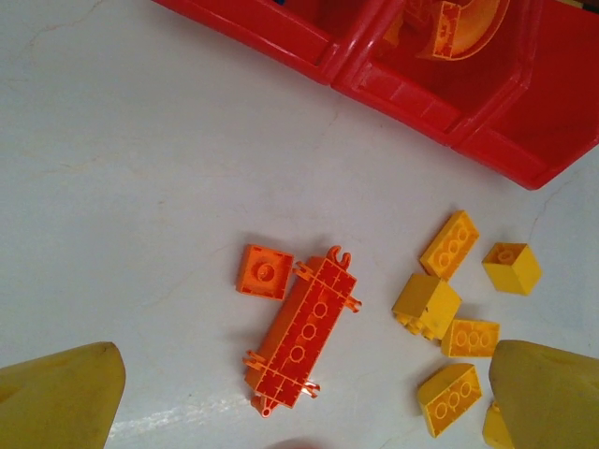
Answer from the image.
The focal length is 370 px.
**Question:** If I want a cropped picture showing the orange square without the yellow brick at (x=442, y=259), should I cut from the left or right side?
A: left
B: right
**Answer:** B

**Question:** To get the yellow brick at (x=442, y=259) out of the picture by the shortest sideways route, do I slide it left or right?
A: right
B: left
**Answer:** A

